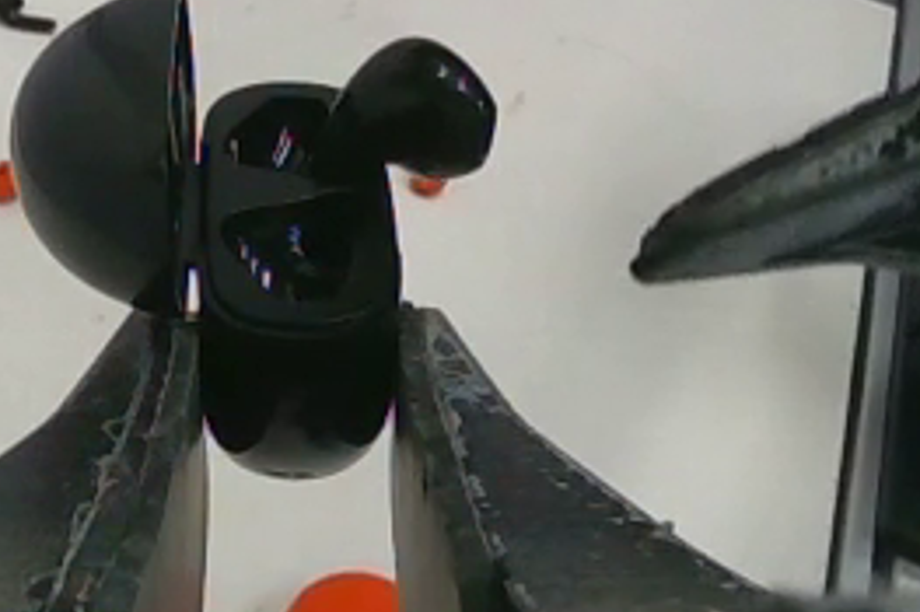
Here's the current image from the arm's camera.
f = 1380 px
Estimate the black earbud @ <414, 110>'s real width, not how big it looks in the image. Measure in cm.
1.7 centimetres
